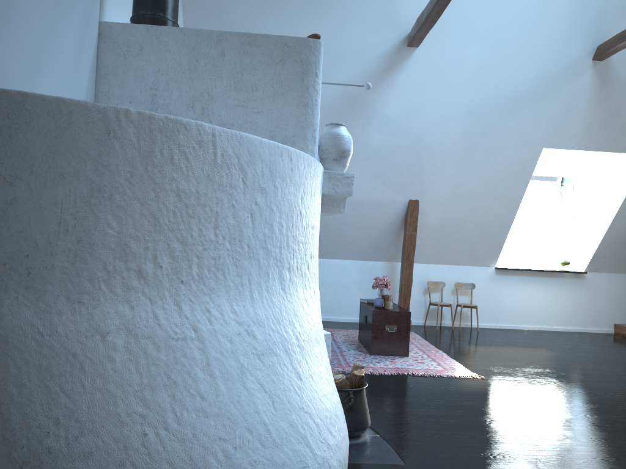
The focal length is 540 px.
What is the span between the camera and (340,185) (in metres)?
3.00

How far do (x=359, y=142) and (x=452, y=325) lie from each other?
313 cm

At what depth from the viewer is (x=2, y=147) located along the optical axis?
156 centimetres

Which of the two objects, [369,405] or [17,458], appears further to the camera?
[369,405]

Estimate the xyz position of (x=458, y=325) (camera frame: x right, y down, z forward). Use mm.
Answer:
(2265, 1411, 8423)

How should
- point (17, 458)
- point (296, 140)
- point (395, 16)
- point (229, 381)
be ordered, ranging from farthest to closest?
point (395, 16), point (296, 140), point (229, 381), point (17, 458)

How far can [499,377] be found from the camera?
5.18m

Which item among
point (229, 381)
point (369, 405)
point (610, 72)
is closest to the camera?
point (229, 381)

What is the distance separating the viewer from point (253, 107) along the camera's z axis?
2912mm

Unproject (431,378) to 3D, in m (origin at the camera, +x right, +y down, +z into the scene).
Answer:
(1.10, 1.33, 4.99)

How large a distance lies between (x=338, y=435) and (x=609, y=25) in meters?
6.04

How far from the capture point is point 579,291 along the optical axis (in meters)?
8.56

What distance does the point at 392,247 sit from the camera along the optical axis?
8184mm

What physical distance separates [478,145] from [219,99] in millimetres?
4961

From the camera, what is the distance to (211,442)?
1.61m

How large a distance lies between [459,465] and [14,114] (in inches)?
108

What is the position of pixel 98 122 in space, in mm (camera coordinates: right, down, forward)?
(-657, -344, 1663)

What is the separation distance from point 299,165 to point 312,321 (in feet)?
2.26

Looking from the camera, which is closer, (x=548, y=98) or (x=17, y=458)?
(x=17, y=458)

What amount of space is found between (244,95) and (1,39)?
1243 mm

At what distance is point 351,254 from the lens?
827 centimetres

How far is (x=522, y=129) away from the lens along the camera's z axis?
6.92 m

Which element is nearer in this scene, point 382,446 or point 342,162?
point 342,162
